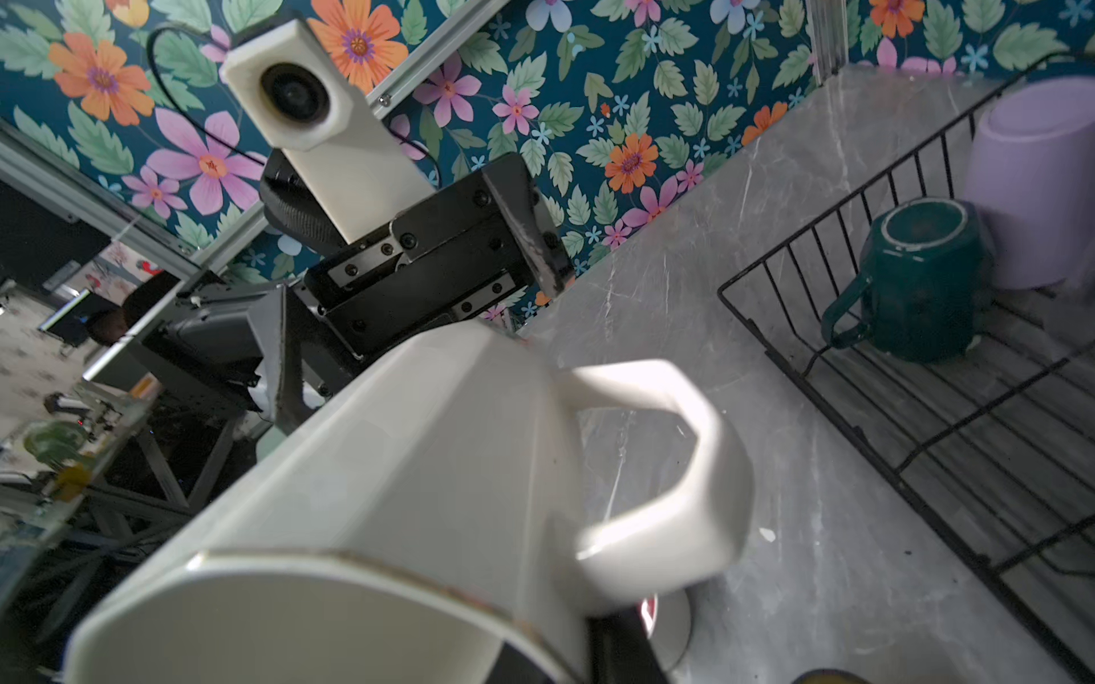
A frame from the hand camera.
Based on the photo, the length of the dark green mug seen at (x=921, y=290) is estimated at 12.4 cm.
